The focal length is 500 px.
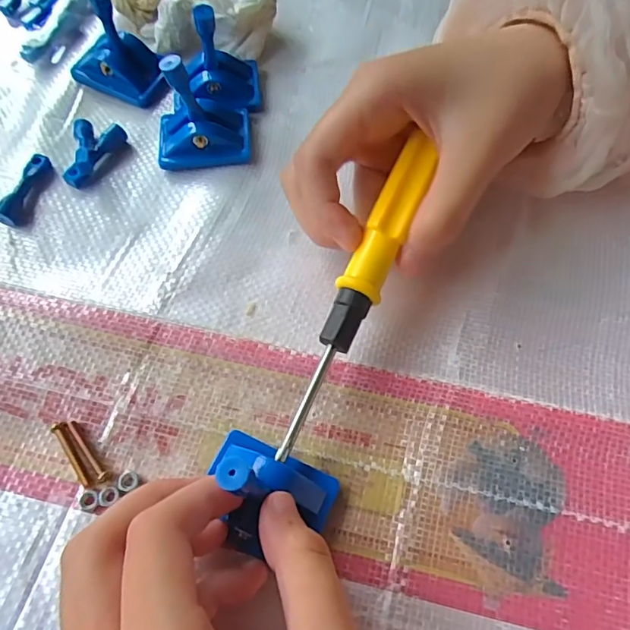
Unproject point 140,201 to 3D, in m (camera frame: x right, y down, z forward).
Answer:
(-0.082, -0.054, 0.237)

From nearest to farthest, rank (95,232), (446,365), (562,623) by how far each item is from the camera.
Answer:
(562,623)
(446,365)
(95,232)

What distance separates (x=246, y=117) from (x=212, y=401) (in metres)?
0.144

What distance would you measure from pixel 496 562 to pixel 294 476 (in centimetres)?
7.4

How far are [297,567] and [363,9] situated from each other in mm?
302

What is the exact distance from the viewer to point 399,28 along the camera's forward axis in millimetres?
290

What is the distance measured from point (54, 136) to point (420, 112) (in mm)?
182

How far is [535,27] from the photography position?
189 millimetres

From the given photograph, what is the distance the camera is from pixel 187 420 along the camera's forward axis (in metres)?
0.190

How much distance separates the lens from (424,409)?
0.623 ft

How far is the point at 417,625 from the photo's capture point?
16.0 centimetres

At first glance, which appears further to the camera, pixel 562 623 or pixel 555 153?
pixel 555 153

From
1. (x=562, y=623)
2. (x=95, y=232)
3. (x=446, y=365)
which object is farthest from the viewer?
(x=95, y=232)

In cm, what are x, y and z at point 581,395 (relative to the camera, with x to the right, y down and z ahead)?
(10.2, 3.1, 19.3)

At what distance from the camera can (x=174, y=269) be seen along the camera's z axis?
0.717ft

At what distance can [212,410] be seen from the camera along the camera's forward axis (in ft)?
0.631

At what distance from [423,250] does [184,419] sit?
0.363ft

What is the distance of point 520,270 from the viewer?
21.8 centimetres

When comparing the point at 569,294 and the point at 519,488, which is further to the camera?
the point at 569,294

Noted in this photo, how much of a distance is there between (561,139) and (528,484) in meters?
0.135

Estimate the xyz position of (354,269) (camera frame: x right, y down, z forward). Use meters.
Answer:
(0.014, -0.017, 0.186)

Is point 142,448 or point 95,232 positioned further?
point 95,232

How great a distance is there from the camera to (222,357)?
0.654 feet
